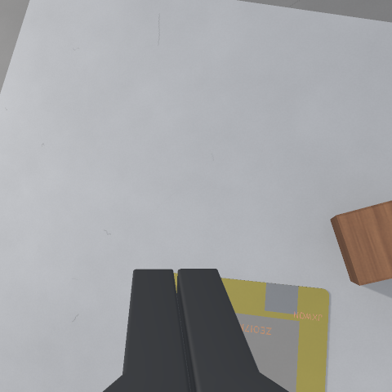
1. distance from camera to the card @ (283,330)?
about 236 millimeters
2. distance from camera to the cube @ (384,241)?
about 204 millimeters
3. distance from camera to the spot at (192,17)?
about 265 millimeters
